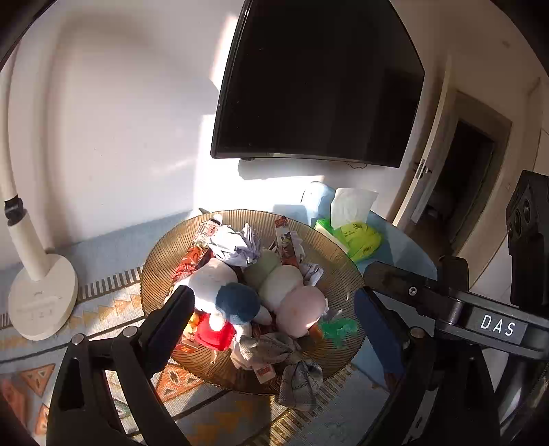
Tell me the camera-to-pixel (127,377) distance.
around 41 mm
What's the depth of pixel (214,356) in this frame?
around 173 mm
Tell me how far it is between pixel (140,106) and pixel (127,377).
around 338 mm
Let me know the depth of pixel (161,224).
around 360 mm
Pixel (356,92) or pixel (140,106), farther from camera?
pixel (356,92)
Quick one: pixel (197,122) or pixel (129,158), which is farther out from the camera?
pixel (197,122)
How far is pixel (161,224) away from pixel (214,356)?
around 276 mm
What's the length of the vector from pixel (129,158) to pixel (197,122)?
around 132 mm
